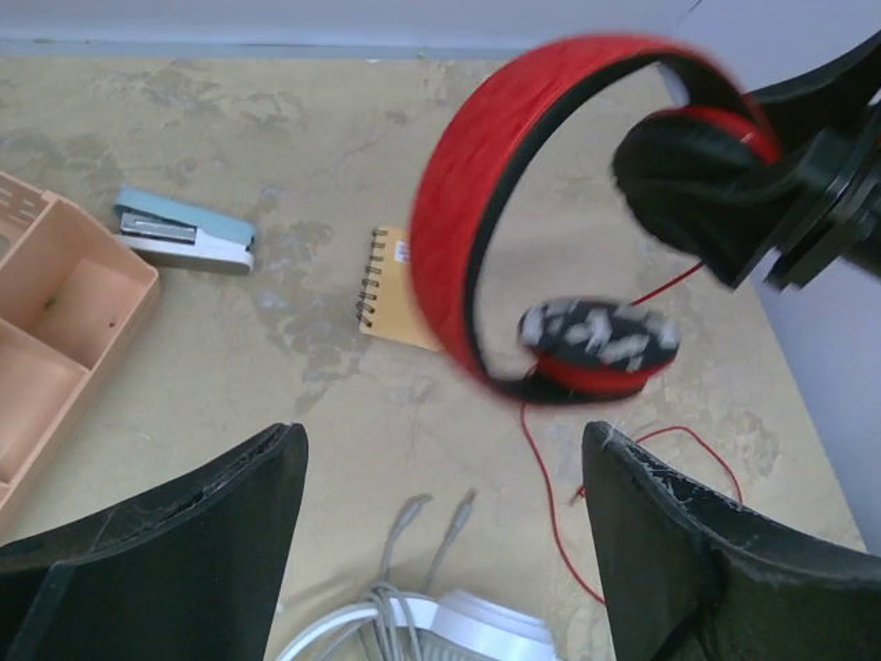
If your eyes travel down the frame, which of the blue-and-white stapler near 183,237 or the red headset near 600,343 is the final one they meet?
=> the red headset
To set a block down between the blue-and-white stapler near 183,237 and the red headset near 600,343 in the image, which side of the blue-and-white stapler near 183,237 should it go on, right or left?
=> right
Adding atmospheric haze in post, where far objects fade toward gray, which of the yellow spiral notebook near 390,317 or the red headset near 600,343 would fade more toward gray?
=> the yellow spiral notebook
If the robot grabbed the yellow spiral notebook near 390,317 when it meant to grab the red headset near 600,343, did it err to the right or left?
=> left
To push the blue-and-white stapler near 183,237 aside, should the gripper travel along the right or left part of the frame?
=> left
